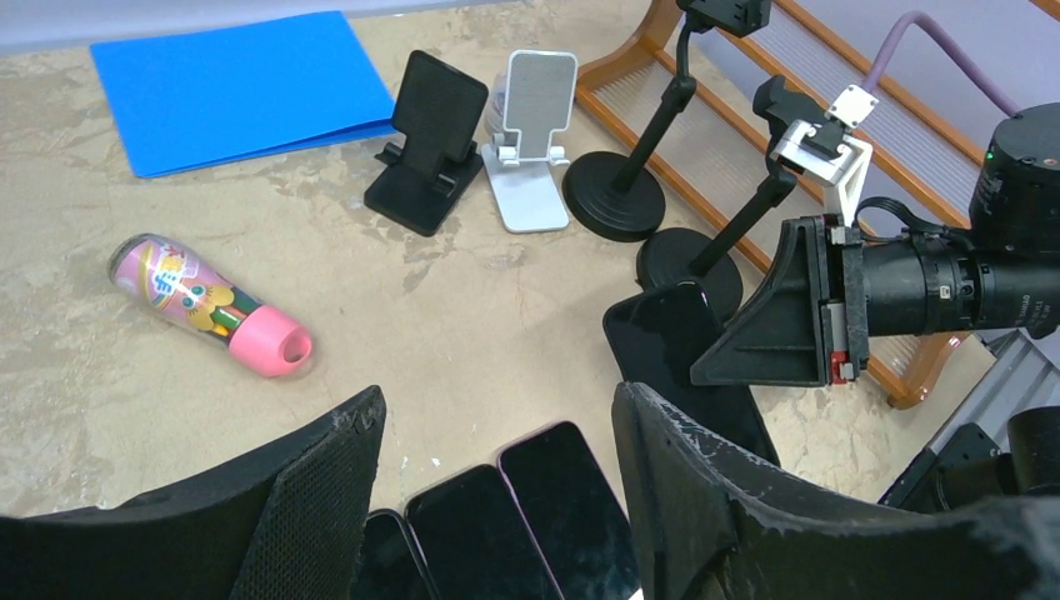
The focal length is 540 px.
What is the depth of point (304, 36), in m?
0.53
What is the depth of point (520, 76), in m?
0.45
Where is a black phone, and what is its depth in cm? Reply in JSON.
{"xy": [484, 561], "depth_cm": 34.9}
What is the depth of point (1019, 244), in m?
0.27
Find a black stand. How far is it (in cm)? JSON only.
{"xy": [421, 184], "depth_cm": 48.5}
